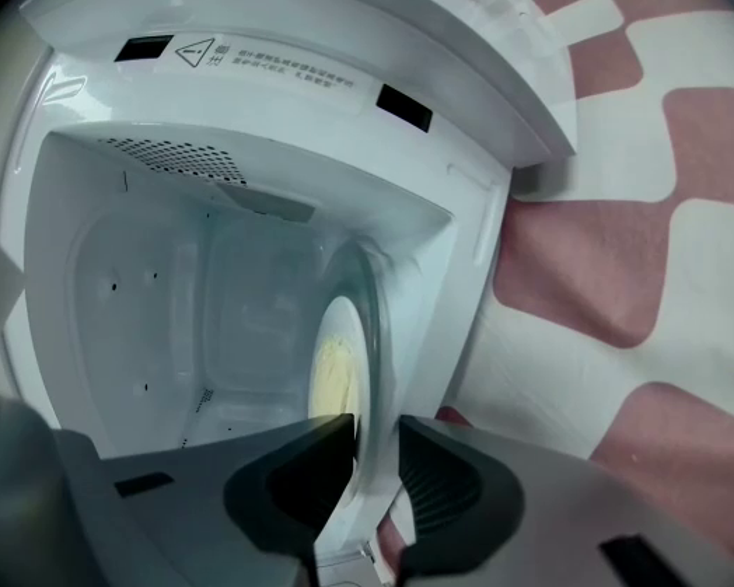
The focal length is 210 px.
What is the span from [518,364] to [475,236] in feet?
0.224

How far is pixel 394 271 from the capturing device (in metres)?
0.130

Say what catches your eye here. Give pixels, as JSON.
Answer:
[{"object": "plate", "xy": [357, 328]}]

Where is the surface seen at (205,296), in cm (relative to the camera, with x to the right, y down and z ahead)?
(-22.9, 0.0, 26.2)

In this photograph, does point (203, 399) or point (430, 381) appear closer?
point (430, 381)

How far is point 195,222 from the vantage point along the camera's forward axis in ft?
0.695

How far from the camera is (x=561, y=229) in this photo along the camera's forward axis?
0.079m

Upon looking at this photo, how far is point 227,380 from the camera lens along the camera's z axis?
0.973 ft

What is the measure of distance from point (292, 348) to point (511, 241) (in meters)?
0.333

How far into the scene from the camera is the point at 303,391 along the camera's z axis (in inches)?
13.10

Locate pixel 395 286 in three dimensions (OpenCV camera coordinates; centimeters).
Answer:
(1.7, -0.4, 12.5)

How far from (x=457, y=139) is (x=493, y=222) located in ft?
0.139

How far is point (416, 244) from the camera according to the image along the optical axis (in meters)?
0.112

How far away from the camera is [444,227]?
0.093 metres

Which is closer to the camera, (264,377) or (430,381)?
(430,381)

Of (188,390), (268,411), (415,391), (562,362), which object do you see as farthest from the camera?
(268,411)

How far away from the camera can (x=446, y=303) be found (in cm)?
9.5

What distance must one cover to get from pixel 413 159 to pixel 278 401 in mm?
376
